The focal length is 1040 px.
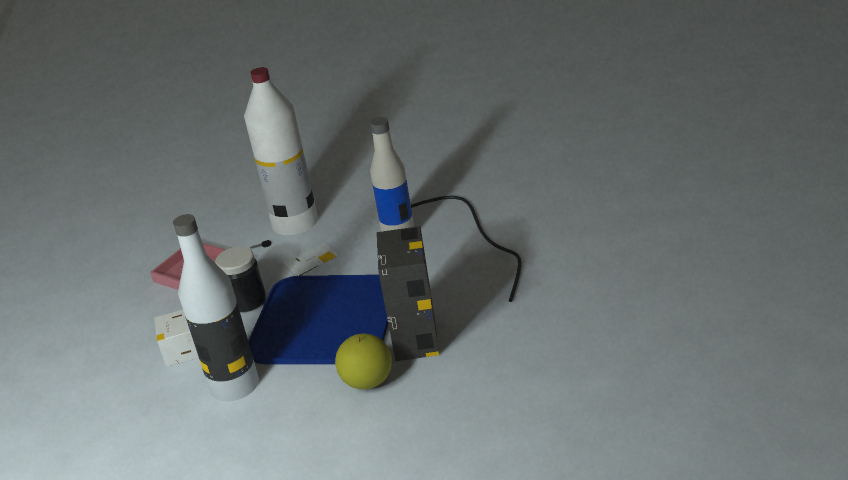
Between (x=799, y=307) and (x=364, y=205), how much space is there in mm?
807

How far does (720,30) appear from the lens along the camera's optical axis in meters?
2.403

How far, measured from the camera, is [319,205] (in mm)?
1987

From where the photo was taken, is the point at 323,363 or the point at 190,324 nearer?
the point at 190,324

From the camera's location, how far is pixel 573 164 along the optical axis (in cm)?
199.1

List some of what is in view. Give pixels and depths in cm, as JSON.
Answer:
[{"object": "tray", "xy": [316, 318], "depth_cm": 168.9}, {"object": "jar", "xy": [243, 277], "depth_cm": 168.9}]

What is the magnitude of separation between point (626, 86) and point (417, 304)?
93.9cm

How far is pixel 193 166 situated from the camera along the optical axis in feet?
7.161

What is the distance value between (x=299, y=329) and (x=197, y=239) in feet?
1.000

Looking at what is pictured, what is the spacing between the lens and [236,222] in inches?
77.72

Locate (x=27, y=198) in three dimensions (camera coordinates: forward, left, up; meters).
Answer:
(2.160, 0.826, 0.086)

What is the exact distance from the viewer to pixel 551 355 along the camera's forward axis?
1545 millimetres

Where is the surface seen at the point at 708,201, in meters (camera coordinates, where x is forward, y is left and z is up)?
(1.828, -0.502, 0.068)

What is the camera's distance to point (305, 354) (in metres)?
1.616

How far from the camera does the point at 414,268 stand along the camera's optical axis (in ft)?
4.873

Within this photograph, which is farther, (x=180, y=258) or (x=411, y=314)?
(x=180, y=258)

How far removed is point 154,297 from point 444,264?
508mm

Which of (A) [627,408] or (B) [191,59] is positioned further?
(B) [191,59]
